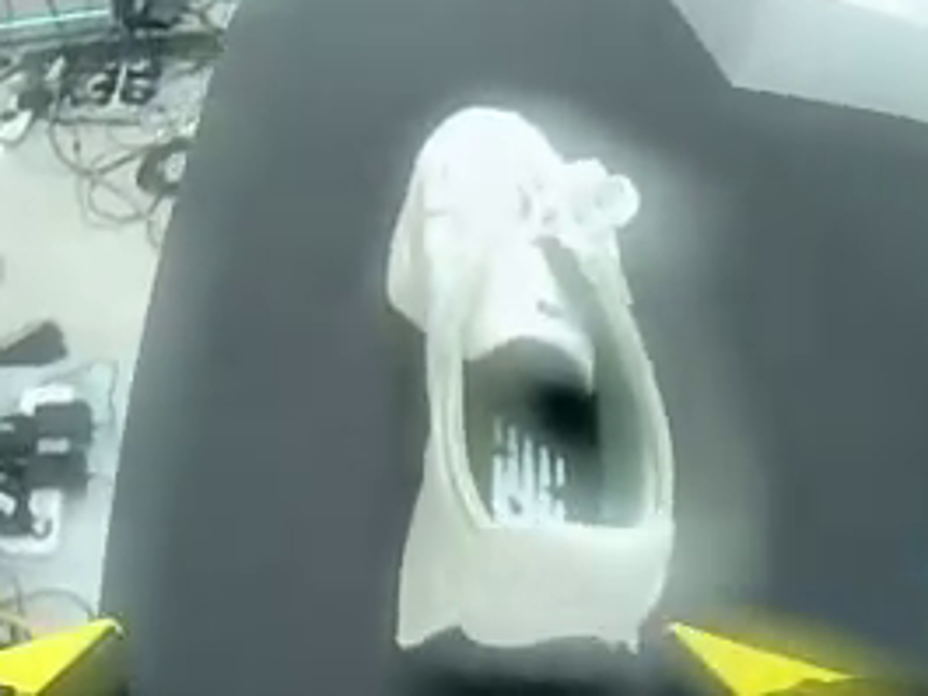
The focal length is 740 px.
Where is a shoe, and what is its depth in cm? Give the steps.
Location: (544, 501)
Endpoints: (430, 380), (654, 376)
Span in the image = √((654 - 430)² + (380 - 376)²) = 224 px
True span ≈ 7.8 cm
Depth = focal length · true span / span in the image = 740 · 7.8 / 224 = 25.8 cm
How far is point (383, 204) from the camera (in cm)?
40.7
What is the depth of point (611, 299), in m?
0.254
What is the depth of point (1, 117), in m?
1.661
